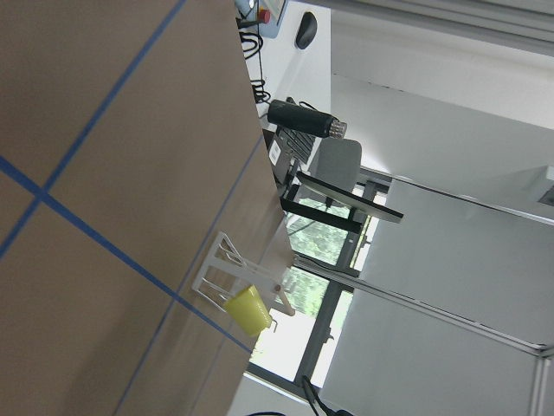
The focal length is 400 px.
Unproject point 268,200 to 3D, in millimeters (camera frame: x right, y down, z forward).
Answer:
(-24, -27, 1107)

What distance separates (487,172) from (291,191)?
66.56 inches

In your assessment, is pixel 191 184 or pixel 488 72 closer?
pixel 191 184

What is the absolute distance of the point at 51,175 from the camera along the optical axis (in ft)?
1.372

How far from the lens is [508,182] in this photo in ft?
8.649

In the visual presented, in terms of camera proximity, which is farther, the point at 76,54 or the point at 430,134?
the point at 430,134

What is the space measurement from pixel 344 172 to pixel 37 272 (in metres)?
2.042

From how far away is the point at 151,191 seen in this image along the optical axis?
588 mm

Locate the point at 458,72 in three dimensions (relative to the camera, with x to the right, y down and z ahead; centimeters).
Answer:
(105.1, -80.1, 233.6)

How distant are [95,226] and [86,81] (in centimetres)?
17.9

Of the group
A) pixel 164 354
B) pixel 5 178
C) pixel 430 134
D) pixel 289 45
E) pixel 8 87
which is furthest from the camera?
pixel 430 134

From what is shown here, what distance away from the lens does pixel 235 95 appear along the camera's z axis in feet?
2.412

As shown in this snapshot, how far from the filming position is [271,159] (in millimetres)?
1122

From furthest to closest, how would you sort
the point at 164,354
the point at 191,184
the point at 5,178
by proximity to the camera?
the point at 164,354 > the point at 191,184 > the point at 5,178

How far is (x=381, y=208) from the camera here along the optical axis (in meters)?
1.087

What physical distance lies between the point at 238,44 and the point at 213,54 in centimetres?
7.9

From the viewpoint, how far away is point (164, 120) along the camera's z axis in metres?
0.563

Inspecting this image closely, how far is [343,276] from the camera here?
1.532 metres

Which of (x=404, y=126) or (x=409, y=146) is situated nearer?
(x=404, y=126)

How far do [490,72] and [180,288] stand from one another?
228.2 cm

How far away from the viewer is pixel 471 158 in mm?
2592

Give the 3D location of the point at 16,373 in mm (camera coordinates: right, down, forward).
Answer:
(-297, 186, 456)

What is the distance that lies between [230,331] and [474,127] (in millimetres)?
1949
